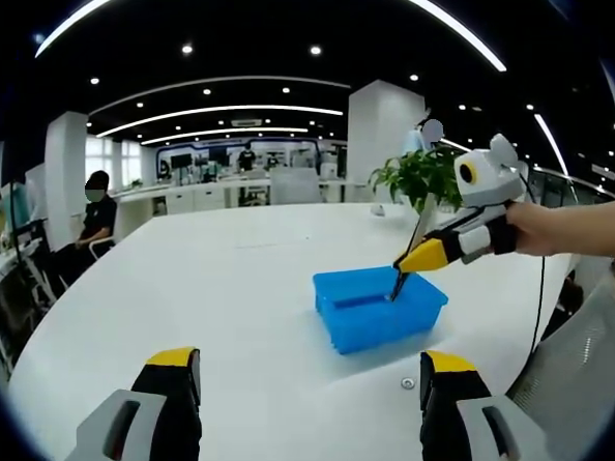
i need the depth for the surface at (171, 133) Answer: About 458.5 cm from the camera.
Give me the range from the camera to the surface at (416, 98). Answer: It's 290.5 cm away.
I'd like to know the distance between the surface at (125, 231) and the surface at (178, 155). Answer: The distance is about 284.1 cm.
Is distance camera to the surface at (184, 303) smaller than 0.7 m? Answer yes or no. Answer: yes
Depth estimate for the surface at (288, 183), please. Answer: I'd say 187.7 cm.
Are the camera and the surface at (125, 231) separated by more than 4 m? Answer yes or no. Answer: no
